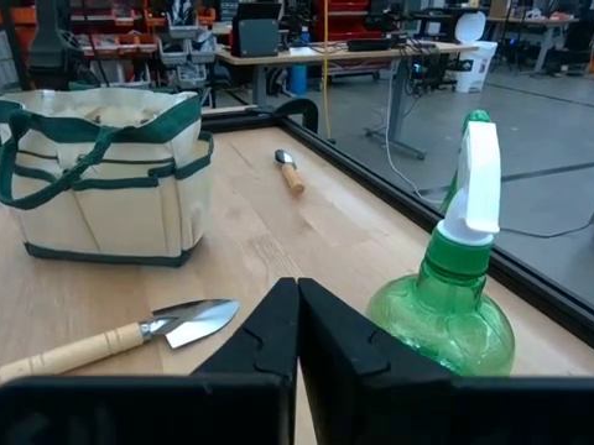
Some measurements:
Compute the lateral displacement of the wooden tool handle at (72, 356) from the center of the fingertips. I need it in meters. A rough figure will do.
From here, 0.14 m left.
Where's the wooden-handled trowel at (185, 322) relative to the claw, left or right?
Pretty sure it's left.
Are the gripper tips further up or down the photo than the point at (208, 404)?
The gripper tips are further up in the photo.
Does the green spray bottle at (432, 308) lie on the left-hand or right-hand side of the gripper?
Right for the green spray bottle at (432, 308).
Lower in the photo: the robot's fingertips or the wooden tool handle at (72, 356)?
In the photo, the wooden tool handle at (72, 356) appears lower than the robot's fingertips.
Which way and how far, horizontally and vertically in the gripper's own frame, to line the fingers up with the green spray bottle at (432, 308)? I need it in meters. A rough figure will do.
It's 0.09 m right and 0.07 m down in the gripper's frame.
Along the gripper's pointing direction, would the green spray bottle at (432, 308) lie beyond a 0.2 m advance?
no
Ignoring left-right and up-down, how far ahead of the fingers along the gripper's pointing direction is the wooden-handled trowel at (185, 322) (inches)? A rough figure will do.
About 7 in, forward only.
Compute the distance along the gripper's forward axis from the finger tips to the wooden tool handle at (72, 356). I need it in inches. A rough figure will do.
Something like 5 in.
